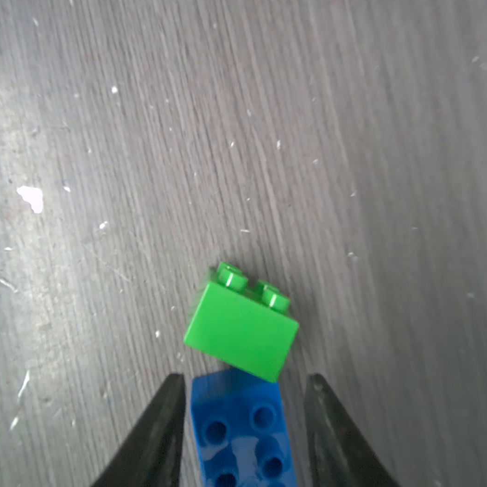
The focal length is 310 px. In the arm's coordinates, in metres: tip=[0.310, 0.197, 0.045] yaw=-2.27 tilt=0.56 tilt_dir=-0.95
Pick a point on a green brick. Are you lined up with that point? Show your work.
Green brick: pixel (243, 329)
Spot straight below the gripper: (257, 385)
Gap right in the image ≈ -0.005 m
Gap up in the image ≈ 0.017 m
Image right, in the arm's axes = (cos(yaw), sin(yaw)) = (cos(-2.27), sin(-2.27)) = (-0.644, -0.765)
Image up, in the arm's axes = (-sin(yaw), cos(yaw)) = (0.765, -0.644)
Move = gap right × image right + gap up × image up = -0.005 × (-0.644, -0.765) + 0.017 × (0.765, -0.644) = (0.016, -0.007) m
New position = tip + move = (0.310, 0.197) + (0.016, -0.007) = (0.326, 0.190) m
Distance to move = √(0.016² + (-0.007)²) = 0.017 m
Lined up (within 0.02 m)? 0.017 < 0.02, so yes
